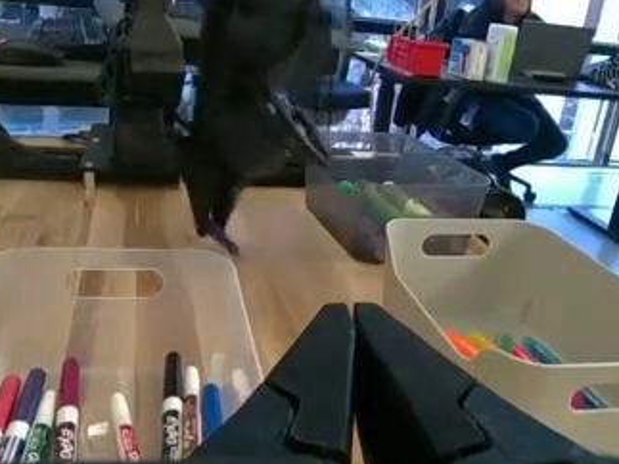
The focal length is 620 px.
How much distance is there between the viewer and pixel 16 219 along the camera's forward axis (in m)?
0.590

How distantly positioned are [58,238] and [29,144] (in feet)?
0.857

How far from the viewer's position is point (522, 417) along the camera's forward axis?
6.6 centimetres

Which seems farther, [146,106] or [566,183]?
[566,183]

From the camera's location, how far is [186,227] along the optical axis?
0.619 metres

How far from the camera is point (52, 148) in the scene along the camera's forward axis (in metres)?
0.752

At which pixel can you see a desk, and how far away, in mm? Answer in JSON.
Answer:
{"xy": [618, 91], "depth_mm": 2665}

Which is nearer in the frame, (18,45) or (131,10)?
(131,10)

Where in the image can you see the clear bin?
(114, 290)

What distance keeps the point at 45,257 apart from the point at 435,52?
2.244 meters

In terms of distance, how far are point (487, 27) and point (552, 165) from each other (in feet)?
5.267

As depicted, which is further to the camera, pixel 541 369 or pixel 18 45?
pixel 18 45

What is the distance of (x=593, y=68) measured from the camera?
2.930 m

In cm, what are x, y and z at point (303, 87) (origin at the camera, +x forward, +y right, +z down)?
(48.4, -0.5, -11.3)

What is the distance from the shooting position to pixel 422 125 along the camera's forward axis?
9.148 feet

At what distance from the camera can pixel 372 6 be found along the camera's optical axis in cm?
357.6

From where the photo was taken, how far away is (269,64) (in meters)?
0.452

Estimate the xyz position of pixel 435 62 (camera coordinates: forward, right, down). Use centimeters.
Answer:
(240.4, 48.9, -65.9)

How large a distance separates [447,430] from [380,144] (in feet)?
2.367
